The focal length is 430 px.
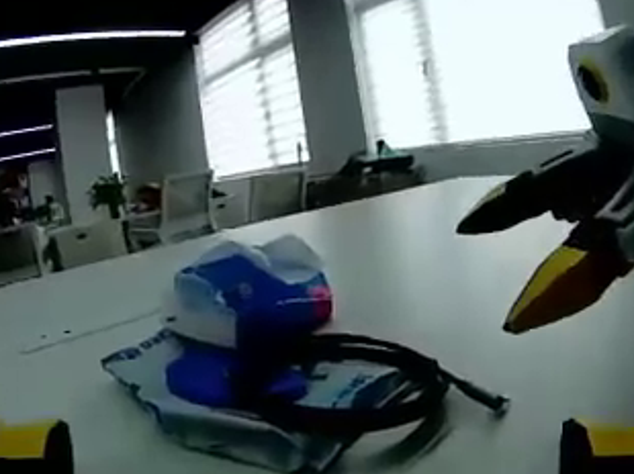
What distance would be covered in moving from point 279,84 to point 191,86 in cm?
149.3

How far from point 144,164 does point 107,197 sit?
6.692 ft

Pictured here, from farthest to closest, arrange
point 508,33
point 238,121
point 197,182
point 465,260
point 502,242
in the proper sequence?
point 238,121 > point 197,182 > point 508,33 > point 502,242 > point 465,260

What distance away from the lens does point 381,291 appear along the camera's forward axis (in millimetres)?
494

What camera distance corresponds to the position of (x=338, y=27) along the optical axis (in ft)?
9.27

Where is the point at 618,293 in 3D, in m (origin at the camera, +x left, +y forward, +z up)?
(-0.290, 0.341, -0.056)

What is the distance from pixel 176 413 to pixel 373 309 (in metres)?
0.25

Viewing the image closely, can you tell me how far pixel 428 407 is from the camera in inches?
8.66

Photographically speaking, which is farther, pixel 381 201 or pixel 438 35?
pixel 438 35

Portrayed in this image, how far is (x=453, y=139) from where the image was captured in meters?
2.45

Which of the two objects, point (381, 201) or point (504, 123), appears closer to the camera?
point (381, 201)

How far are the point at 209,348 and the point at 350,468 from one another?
0.542 ft

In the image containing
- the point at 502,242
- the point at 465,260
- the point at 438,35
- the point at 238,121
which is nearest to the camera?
the point at 465,260

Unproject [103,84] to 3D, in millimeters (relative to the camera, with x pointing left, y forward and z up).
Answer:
(2739, 4794, 1922)

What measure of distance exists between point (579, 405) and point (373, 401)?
0.13 metres

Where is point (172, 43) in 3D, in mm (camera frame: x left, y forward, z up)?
(1702, 4509, 2249)

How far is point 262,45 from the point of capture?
3.59m

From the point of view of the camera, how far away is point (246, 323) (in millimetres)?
324

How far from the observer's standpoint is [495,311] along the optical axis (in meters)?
0.37

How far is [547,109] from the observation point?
6.476 ft

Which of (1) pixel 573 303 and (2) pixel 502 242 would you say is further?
(2) pixel 502 242

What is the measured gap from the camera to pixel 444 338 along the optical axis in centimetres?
34.2

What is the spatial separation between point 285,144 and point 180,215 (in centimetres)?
127.6
